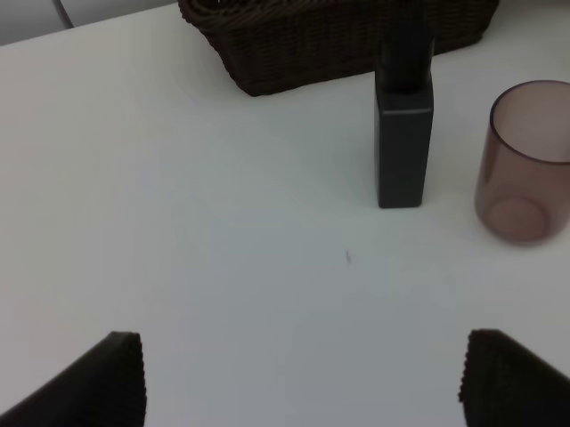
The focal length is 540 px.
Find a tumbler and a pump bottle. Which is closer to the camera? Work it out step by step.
Tumbler: at (525, 164), depth ≈ 31.5 cm
Pump bottle: at (405, 143), depth ≈ 36.3 cm
Comparison: 31.5 < 36.3
Closer to the camera: tumbler
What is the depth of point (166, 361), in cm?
37.3
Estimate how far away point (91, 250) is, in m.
0.43
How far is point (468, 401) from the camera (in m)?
0.11
